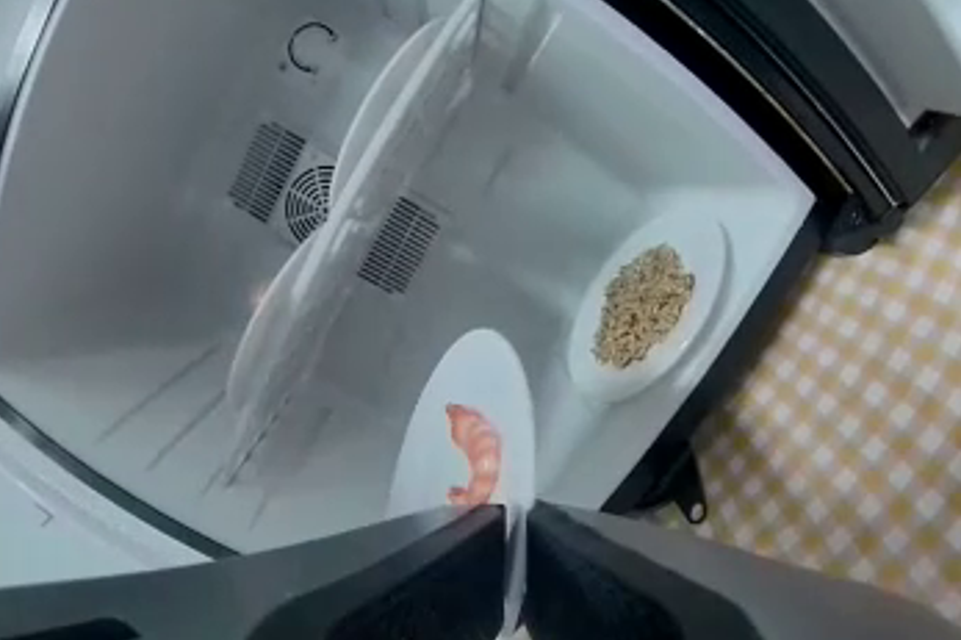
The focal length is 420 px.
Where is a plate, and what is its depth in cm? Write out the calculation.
Location: (693, 234)
Edges: (579, 388), (714, 220)
Apparent size = √((714 − 579)² + (388 − 220)²) = 216 px
True size ≈ 15.4 cm
Distance = focal length × true size / apparent size = 420 × 15.4 / 216 = 29.9 cm
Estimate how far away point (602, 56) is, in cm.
19.3
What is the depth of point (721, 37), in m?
0.140
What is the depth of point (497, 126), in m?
0.357
